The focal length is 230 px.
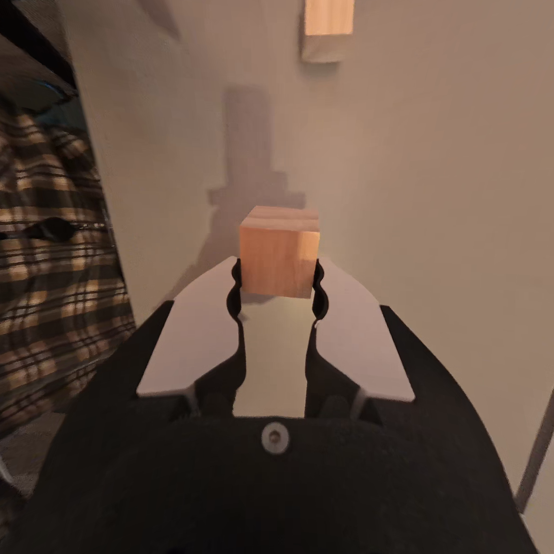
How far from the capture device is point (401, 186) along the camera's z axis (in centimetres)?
25.9

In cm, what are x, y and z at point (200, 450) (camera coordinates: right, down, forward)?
(-1.5, 3.5, 4.7)

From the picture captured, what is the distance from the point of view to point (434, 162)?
0.25m

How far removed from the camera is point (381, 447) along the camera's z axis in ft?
0.16

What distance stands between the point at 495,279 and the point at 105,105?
483 mm

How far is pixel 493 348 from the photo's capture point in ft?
1.03

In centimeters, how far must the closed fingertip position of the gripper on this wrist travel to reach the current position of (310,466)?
10.9

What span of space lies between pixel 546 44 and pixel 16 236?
58.6 centimetres

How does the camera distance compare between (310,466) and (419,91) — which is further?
(419,91)

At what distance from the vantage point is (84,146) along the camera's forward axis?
34.7cm

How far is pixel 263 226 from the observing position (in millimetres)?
112

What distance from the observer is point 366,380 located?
0.07m

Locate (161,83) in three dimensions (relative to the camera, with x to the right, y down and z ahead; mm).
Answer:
(-116, -194, 233)

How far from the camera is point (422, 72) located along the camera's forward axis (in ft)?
0.75

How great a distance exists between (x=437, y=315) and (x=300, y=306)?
0.589 ft

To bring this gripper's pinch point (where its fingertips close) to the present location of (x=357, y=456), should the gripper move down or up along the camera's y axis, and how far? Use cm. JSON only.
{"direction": "down", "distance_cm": 4.5}

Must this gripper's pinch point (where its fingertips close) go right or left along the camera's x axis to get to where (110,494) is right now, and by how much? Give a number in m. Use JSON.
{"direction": "left", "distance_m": 0.029}

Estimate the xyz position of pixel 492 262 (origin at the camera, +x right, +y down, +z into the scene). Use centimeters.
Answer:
(26.1, -1.8, 28.2)

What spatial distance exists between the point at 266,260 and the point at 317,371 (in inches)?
2.48

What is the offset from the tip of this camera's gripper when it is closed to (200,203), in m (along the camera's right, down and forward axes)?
(-0.088, -0.075, 0.122)

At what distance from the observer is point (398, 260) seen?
0.28 metres

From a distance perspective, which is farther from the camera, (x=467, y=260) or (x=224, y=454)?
(x=467, y=260)

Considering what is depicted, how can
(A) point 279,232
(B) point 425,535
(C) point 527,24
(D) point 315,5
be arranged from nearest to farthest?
(B) point 425,535
(A) point 279,232
(D) point 315,5
(C) point 527,24

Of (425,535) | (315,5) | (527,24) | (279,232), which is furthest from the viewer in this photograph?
(527,24)

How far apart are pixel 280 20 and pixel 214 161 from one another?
14.0 cm

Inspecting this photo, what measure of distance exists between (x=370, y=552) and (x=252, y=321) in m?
0.28
